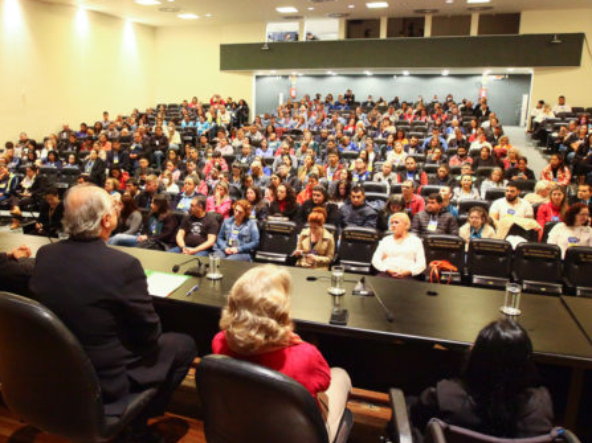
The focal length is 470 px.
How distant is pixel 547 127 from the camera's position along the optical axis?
12.6 m

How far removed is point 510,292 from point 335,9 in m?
13.9

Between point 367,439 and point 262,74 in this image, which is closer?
point 367,439

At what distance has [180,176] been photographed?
8945mm

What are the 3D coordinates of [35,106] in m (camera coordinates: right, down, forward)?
(-7.16, -3.15, 12.31)

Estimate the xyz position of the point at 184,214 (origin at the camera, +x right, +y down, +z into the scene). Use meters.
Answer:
(-1.23, -0.07, 5.07)

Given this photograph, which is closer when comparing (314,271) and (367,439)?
(367,439)

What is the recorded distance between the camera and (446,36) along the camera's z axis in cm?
1568

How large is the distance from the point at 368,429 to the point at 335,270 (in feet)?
2.74

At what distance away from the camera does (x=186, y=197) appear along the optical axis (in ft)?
21.0

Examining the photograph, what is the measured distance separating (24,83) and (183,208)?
8.67m

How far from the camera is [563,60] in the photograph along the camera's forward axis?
14.9m

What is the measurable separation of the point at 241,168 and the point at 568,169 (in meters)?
5.44

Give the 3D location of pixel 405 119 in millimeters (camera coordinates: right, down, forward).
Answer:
(3109, -2937, 13788)

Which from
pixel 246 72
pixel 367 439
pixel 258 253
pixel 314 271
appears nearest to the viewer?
pixel 367 439

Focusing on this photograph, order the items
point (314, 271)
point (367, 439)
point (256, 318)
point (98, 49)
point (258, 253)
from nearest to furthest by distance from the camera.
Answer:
point (256, 318) → point (367, 439) → point (314, 271) → point (258, 253) → point (98, 49)

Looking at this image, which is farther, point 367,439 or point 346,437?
point 367,439

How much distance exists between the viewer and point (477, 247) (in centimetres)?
426

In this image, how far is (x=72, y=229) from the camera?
1.76 m

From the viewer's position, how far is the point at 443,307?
241 centimetres

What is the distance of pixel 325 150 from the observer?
34.7 feet

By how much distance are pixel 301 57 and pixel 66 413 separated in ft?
53.3

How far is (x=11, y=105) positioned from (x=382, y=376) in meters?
12.5
